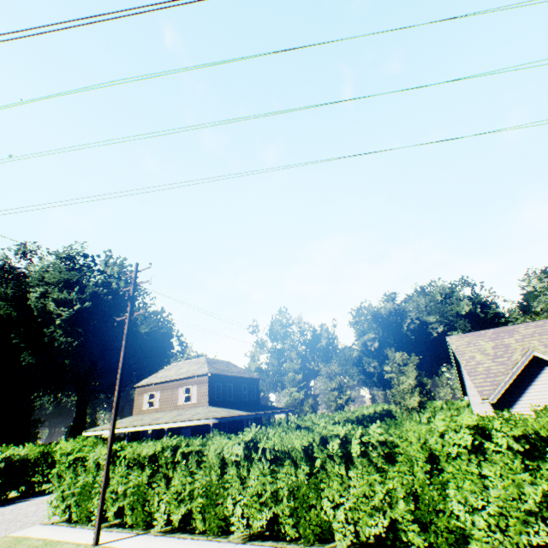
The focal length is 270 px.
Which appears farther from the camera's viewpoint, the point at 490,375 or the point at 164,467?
the point at 490,375

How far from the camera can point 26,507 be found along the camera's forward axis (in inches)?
683

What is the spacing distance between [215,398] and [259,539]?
61.7ft

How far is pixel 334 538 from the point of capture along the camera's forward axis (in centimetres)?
893

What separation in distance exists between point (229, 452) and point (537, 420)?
9.89 meters

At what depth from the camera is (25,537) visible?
11805 mm

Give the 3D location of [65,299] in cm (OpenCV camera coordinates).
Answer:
(-3317, 402, 4359)

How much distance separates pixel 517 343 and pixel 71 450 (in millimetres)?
27450

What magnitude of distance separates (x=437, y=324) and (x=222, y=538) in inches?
2351

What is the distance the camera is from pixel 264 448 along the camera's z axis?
34.0 feet

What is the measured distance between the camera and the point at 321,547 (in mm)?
8289

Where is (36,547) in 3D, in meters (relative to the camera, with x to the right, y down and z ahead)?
(-9.17, 10.55, 10.57)

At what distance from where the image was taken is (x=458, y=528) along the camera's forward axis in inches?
288

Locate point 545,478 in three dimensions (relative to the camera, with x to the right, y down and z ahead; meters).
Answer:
(6.84, 5.15, 6.91)

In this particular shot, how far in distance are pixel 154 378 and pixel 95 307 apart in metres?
24.7

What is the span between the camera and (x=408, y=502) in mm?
7770

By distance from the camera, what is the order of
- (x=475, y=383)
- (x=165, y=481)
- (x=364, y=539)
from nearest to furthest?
1. (x=364, y=539)
2. (x=165, y=481)
3. (x=475, y=383)

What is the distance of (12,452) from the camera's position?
20.7m

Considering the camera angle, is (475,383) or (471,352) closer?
(475,383)

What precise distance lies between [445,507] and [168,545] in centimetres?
915

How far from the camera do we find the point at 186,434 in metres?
26.1

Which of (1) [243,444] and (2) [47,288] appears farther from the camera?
(2) [47,288]

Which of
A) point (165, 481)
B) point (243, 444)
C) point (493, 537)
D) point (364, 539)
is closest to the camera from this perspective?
point (493, 537)
